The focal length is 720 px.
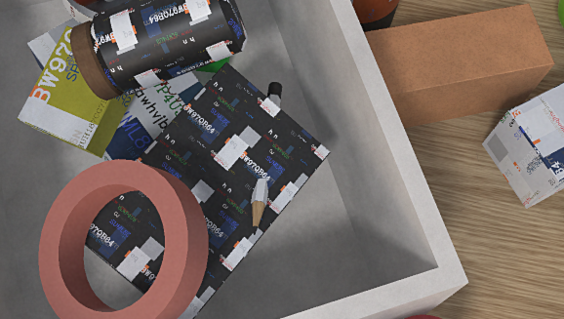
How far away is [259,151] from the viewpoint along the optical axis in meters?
0.51

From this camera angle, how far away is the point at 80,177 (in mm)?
446

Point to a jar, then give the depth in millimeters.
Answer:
[159,35], 480 millimeters

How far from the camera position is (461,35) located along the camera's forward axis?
60.0 centimetres

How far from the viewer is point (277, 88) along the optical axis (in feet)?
1.84

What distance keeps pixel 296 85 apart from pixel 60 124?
0.22 metres

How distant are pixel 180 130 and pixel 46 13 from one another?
25.7 cm

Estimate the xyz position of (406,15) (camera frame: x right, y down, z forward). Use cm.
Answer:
(12.2, -14.1, 69.8)

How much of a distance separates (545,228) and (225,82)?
31.5 centimetres

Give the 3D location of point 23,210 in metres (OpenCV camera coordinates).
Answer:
(-0.215, 0.042, 0.599)

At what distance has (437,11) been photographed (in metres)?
0.70

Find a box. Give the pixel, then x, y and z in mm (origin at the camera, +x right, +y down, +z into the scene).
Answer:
[221, 177], at (-42, 12, 497)

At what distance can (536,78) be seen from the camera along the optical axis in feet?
2.02

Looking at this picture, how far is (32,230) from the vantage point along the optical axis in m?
0.59

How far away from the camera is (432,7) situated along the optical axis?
70.3 centimetres
